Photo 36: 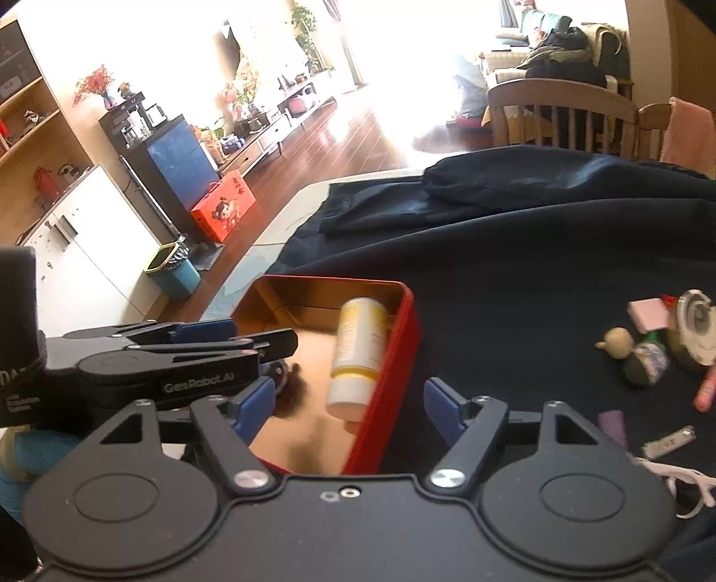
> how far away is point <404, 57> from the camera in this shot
Point <404, 57> lies at roughly 3336 mm from the camera.
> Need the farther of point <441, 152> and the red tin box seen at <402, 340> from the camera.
Of the two, point <441, 152> and the red tin box seen at <402, 340>, the farther is point <441, 152>.
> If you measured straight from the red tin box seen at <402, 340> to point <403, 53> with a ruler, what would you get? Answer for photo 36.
The straight-line distance between the red tin box seen at <402, 340> and point <403, 53> is 4540 mm.
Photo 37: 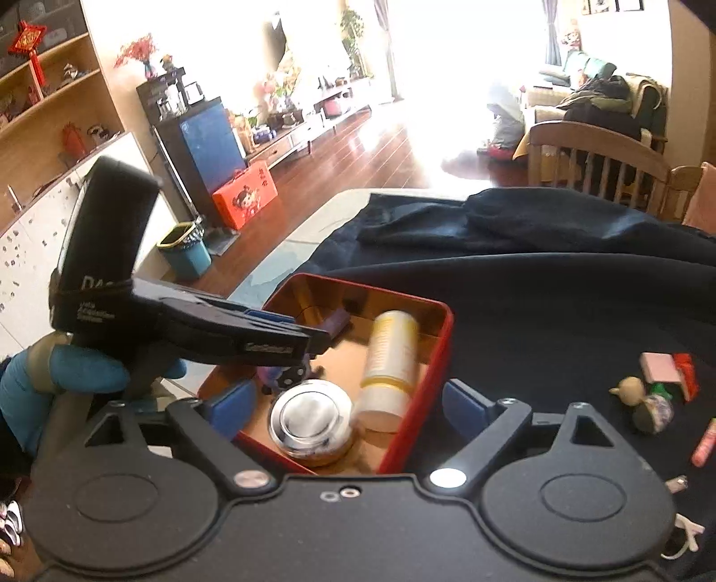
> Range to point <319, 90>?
Relative to the camera, point <319, 90> sits at a depth of 2985 mm.
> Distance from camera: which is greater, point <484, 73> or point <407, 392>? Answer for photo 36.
Of point <484, 73> and point <407, 392>, the one sitting further away is point <484, 73>.
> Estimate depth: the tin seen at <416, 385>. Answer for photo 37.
The tin seen at <416, 385> sits 263 mm from the camera.
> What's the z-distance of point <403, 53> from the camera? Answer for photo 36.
Seen from the camera, point <403, 53> lies at a depth of 3340 mm.
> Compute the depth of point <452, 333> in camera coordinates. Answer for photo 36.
The depth of point <452, 333> is 311 mm.
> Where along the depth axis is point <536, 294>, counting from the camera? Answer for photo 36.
From where the picture was taken, point <536, 294> is about 301 mm away.
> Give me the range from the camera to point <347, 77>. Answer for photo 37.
The z-distance from the camera to point <347, 77> is 3317 mm.
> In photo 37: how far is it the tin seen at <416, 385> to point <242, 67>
The straight-line distance between the tin seen at <416, 385> and point <242, 67> is 3026 mm.
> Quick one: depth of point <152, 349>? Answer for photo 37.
Point <152, 349> has a depth from the camera of 139 mm.
